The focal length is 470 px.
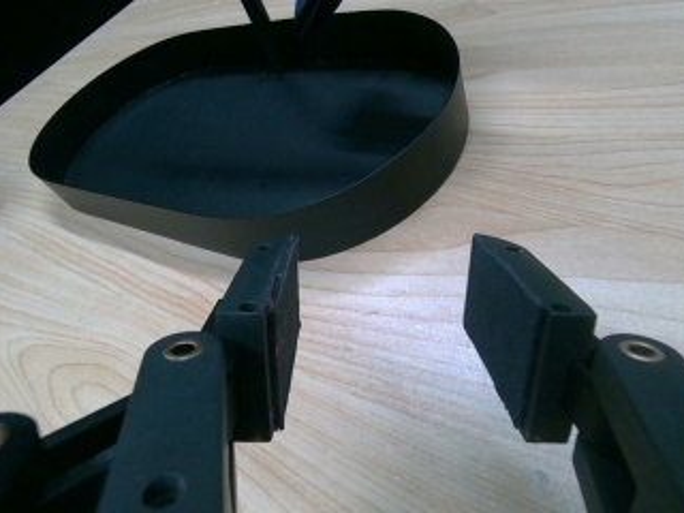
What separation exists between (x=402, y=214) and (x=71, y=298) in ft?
0.573

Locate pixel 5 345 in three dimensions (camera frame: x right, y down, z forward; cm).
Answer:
(-16.9, 4.5, 23.3)

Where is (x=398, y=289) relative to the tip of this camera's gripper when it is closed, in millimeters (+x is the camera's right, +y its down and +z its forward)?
(11, 6, 61)

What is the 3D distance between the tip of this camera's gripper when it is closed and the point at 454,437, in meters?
0.055

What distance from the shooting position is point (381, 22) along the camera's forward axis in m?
0.252

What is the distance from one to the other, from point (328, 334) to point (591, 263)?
0.306 feet

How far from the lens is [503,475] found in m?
0.123

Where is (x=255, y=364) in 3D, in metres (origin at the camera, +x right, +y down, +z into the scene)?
(-0.014, 0.017, 0.075)

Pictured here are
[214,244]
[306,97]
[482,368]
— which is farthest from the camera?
[306,97]

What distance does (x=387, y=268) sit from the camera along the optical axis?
0.181 metres

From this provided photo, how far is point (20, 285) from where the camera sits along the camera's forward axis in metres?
0.263

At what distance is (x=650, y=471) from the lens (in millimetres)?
51

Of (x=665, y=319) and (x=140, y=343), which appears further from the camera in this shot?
(x=140, y=343)

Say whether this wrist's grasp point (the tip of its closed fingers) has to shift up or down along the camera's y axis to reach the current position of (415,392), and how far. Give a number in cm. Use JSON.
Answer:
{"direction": "down", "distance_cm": 3.6}

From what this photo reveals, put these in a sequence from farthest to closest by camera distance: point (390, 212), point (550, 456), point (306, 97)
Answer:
point (306, 97) > point (390, 212) > point (550, 456)

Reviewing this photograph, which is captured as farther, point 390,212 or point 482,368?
point 390,212

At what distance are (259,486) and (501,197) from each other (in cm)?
13.5

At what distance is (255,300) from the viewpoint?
0.077m

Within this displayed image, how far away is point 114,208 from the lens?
244mm

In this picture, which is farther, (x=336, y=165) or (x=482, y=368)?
(x=336, y=165)

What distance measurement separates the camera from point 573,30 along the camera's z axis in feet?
0.774

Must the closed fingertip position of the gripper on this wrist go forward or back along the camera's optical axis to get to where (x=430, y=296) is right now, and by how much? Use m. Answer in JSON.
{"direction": "forward", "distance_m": 0.054}

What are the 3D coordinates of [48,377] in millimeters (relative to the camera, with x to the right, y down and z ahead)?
(-131, 54, 207)

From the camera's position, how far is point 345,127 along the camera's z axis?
0.247 m

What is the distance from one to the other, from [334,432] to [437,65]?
18.7cm

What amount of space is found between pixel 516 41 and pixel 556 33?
20 mm

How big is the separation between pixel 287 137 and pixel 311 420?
162 mm
